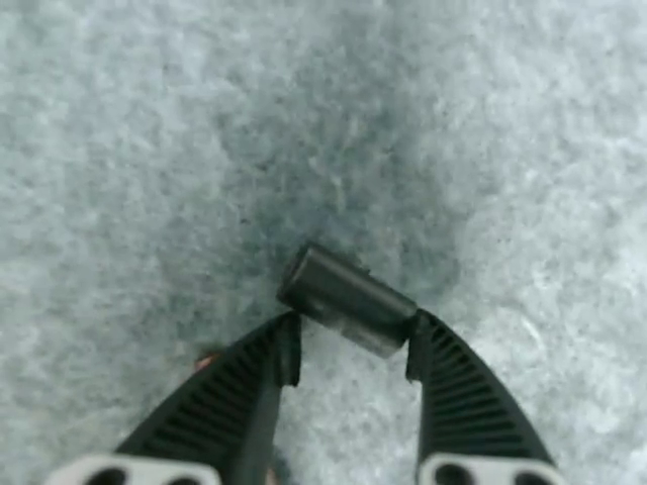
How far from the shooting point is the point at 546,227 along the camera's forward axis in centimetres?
14.3

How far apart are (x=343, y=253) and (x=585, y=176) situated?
0.273ft

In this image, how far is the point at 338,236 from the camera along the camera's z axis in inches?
5.08

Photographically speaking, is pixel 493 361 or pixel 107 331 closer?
pixel 107 331

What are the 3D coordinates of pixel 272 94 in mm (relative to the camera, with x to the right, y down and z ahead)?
(-18, -41, 126)

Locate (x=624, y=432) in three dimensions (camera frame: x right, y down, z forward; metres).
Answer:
(0.094, 0.062, 0.148)

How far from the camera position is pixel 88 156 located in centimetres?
11.6

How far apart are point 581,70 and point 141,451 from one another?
0.160 metres

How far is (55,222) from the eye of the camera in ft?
0.374

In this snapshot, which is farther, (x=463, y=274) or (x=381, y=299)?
(x=463, y=274)

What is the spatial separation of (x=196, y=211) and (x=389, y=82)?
6.6 cm

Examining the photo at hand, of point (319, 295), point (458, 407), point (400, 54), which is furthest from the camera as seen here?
point (400, 54)

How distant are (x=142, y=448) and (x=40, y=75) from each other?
3.71 inches

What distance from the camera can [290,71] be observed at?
12.7cm

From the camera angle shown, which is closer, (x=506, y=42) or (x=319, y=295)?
(x=319, y=295)

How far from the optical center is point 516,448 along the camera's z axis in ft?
0.264

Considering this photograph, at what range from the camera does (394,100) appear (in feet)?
0.436

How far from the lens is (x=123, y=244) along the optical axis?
0.117 metres

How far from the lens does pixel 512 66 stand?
14.1 cm

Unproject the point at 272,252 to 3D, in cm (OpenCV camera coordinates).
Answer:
(-1.8, 0.2, 12.5)

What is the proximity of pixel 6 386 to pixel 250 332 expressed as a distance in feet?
0.198

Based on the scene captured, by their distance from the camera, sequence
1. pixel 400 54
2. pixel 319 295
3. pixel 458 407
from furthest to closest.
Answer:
pixel 400 54, pixel 319 295, pixel 458 407

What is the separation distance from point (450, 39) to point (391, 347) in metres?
0.092
